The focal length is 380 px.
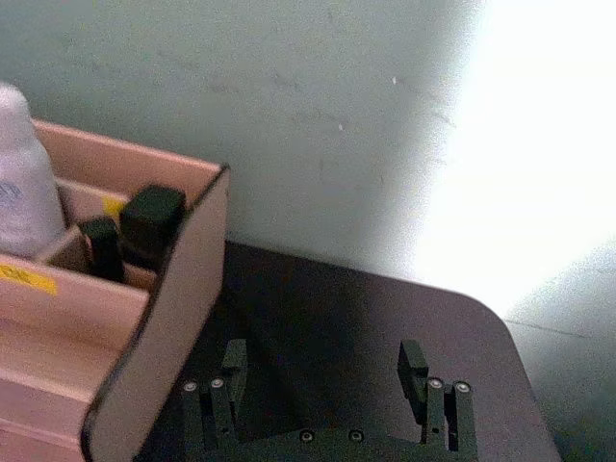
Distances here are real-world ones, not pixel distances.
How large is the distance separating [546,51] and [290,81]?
0.687 ft

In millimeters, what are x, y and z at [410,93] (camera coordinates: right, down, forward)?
(92, -120, 331)

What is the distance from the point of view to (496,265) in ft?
1.384

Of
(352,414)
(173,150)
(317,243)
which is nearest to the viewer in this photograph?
(352,414)

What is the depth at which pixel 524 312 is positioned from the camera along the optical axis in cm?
45.5

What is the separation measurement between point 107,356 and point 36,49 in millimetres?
298

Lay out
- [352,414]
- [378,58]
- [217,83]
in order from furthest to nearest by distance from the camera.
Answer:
1. [217,83]
2. [378,58]
3. [352,414]

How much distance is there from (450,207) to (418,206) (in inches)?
1.29

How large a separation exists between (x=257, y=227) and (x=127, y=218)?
22.7cm

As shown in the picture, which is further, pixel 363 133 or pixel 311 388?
pixel 363 133

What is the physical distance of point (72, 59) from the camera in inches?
13.88

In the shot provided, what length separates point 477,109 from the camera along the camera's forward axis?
331 mm

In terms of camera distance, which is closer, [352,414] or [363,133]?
[352,414]

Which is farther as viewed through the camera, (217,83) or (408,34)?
(217,83)

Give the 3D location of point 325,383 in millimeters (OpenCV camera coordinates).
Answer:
(16, 125, 308)

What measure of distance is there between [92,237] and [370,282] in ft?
0.898

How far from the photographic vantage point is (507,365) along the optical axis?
35.4 cm

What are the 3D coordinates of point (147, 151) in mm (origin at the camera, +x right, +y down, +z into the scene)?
(-123, -62, 293)

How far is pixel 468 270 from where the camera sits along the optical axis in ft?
1.419

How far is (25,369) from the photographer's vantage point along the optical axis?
234 mm

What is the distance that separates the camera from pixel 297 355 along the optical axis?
1.063ft

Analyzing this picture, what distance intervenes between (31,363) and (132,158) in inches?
6.21

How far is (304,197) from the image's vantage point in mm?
406
